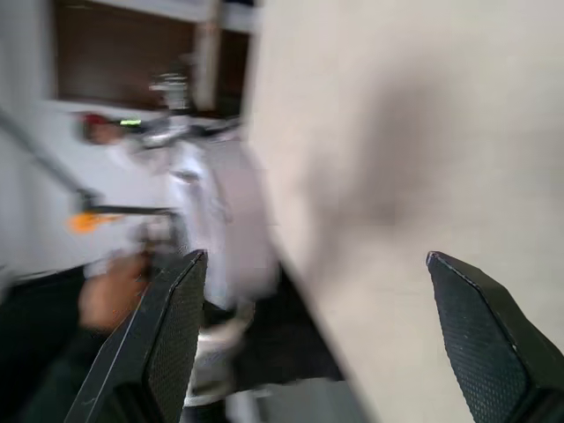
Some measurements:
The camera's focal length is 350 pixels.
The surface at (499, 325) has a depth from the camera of 70 millimeters.
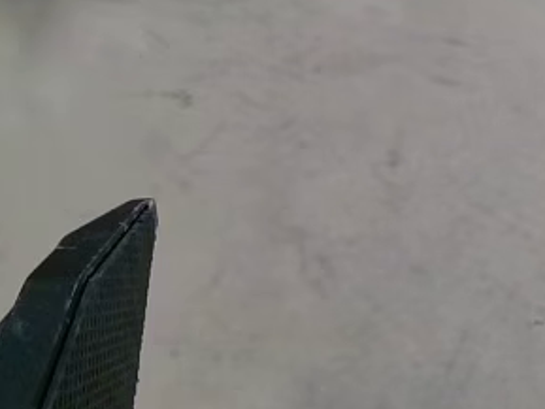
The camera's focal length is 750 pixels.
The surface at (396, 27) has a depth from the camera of 281 millimeters.
